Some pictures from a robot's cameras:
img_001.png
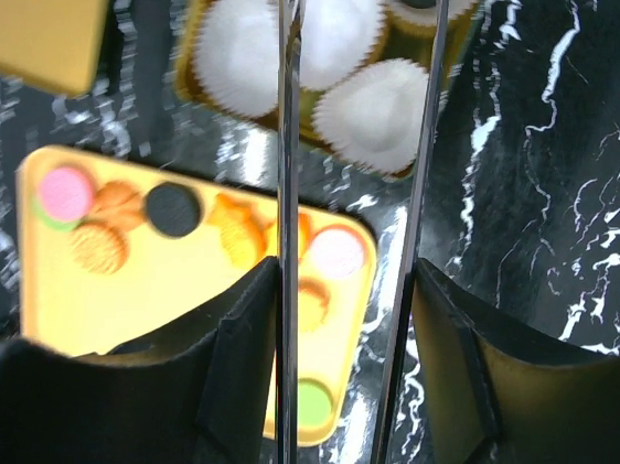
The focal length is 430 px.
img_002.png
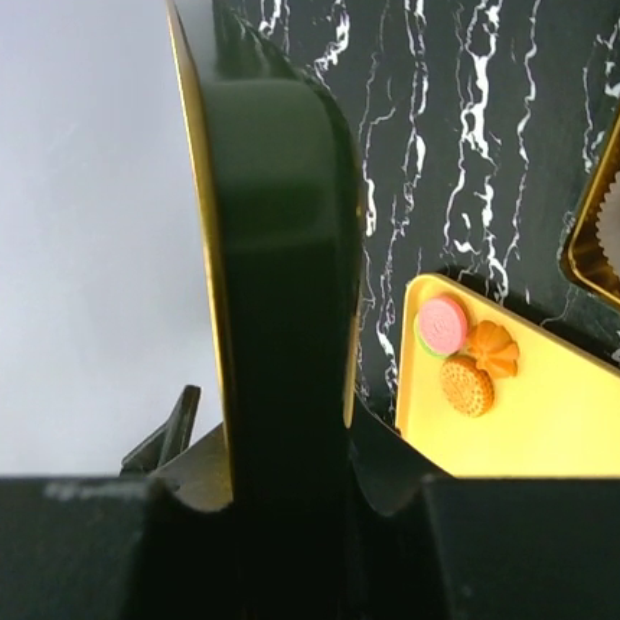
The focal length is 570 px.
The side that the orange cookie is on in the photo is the right.
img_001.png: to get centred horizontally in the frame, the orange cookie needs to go right.
